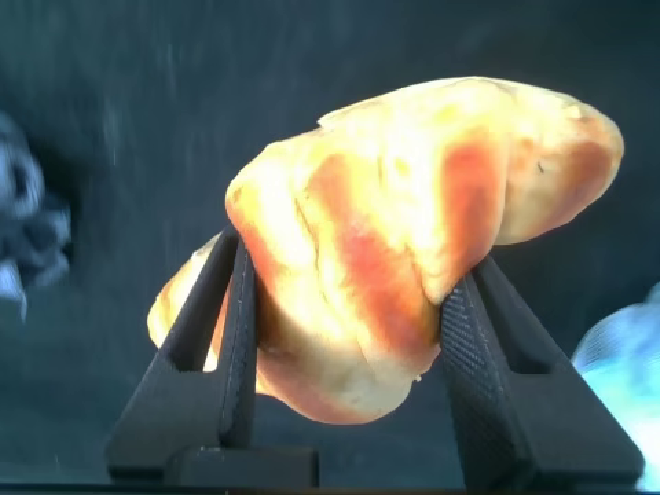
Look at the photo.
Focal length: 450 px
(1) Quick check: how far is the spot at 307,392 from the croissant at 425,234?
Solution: about 51 mm
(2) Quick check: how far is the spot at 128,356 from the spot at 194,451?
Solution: about 258 mm
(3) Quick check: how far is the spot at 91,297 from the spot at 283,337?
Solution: about 216 mm
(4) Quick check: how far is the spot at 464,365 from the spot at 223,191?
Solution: about 165 mm
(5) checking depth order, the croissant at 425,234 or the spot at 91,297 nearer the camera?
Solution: the croissant at 425,234
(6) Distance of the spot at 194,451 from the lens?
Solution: about 60 mm
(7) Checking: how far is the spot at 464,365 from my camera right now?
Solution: about 89 mm
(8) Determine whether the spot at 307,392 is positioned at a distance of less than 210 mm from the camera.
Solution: yes
